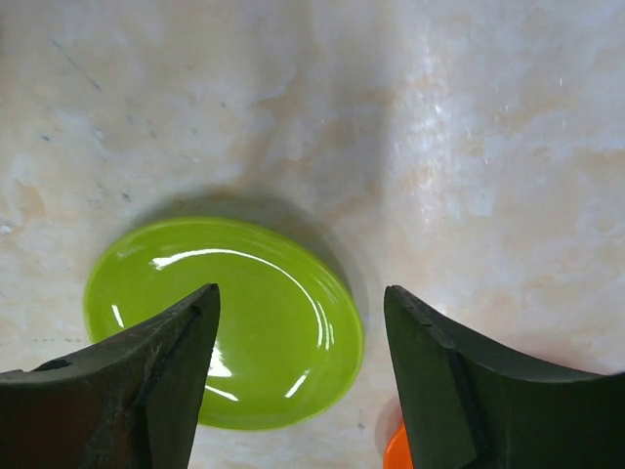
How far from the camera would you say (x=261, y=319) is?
0.215m

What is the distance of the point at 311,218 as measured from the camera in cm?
18.5

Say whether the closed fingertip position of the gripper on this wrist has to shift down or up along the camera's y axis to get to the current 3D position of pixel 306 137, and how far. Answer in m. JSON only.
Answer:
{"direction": "up", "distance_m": 0.064}

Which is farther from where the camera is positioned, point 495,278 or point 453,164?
point 495,278

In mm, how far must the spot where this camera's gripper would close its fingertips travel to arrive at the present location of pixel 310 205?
49

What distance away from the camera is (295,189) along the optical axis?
17.8cm

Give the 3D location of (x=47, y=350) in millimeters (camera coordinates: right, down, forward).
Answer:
(-171, 73, 244)

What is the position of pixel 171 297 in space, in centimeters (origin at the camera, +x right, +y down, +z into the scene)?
(-7.8, 3.3, 21.2)

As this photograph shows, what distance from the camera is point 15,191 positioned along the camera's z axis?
18.9cm

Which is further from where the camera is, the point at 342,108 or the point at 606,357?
the point at 606,357

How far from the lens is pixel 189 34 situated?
0.150 metres

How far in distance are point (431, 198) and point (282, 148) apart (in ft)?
0.235

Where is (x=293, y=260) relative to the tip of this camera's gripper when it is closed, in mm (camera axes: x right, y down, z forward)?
(-6, -9, 43)

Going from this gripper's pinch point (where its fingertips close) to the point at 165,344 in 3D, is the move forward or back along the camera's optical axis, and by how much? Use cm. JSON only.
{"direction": "back", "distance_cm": 5.6}

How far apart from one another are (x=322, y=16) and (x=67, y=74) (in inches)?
4.31

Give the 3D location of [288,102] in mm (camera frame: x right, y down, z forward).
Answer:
(-10, -57, 160)

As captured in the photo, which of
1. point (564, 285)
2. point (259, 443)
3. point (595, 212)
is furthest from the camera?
point (259, 443)

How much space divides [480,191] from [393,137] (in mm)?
49

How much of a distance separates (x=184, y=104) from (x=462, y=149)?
121 millimetres

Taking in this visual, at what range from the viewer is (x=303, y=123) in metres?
0.164

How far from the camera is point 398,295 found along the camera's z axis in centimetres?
12.9

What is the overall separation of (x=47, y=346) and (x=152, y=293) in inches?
3.79

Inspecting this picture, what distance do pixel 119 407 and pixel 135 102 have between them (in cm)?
13.6

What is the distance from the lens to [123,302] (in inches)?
8.28

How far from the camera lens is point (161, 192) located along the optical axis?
0.605 ft

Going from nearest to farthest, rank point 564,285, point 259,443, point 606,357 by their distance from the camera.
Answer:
point 564,285 < point 606,357 < point 259,443
